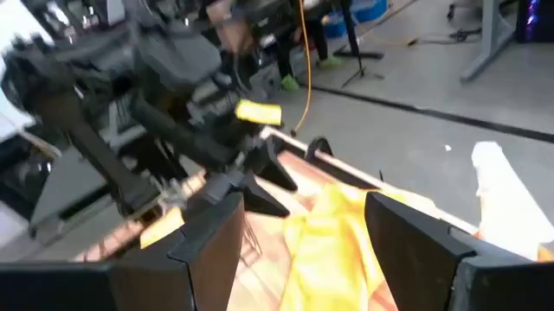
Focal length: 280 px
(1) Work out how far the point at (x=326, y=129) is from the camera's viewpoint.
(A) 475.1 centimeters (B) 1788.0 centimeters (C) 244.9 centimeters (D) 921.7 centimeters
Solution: (C)
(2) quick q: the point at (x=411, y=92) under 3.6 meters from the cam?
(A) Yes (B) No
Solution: (A)
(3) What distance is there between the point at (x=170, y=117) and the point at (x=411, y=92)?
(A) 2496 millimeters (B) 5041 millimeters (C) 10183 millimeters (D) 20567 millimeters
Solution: (A)
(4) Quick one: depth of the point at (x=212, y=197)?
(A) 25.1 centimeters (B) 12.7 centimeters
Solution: (A)
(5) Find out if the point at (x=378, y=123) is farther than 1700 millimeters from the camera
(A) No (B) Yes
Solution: (B)
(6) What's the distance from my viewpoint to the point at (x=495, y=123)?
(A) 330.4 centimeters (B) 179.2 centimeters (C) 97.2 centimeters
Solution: (B)
